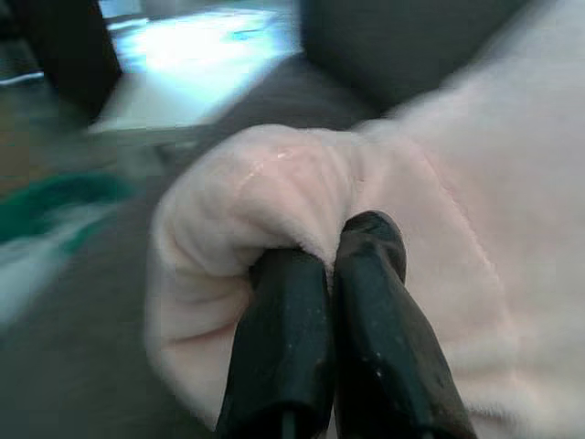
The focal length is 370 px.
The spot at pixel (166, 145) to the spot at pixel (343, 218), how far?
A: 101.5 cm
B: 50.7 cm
A
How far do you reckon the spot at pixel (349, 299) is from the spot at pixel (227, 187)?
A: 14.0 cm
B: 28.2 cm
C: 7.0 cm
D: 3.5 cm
D
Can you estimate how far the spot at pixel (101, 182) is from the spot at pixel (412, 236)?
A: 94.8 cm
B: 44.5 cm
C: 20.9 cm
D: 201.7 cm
A
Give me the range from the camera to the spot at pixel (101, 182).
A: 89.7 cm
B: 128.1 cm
A
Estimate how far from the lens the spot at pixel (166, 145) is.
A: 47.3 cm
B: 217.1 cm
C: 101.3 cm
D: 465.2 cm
C
